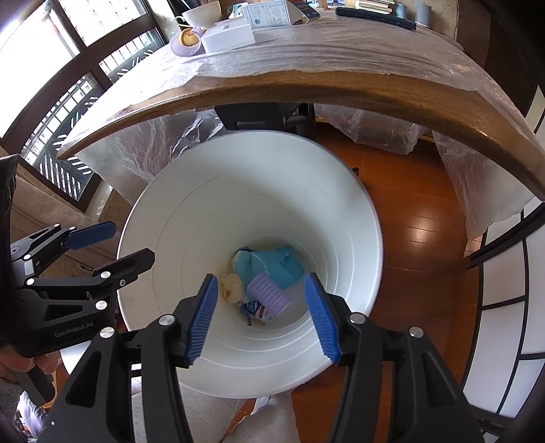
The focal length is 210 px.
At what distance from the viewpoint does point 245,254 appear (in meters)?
0.39

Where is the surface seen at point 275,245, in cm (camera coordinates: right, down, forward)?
(2.6, 3.2, 41.8)

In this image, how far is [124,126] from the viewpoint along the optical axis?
160mm

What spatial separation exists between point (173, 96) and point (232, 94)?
52 millimetres

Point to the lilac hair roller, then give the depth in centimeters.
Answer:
(268, 296), 36.4 centimeters

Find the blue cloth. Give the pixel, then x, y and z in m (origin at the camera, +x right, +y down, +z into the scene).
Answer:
(276,266), at (0.024, 0.066, 0.372)

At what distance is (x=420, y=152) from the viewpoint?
3.098 ft

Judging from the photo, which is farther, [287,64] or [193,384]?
[193,384]

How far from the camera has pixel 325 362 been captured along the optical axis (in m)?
0.12

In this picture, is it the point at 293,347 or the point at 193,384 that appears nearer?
the point at 193,384

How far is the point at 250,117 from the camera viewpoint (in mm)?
208

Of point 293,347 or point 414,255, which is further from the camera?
point 414,255

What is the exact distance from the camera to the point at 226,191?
0.30 meters

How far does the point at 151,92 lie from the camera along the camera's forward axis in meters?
0.15

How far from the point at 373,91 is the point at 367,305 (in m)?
0.14

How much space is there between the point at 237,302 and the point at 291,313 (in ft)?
0.33

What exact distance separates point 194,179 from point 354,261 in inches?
8.63

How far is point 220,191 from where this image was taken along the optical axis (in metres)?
0.30

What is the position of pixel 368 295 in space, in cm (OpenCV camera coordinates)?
(7.9, 4.9, 13.7)
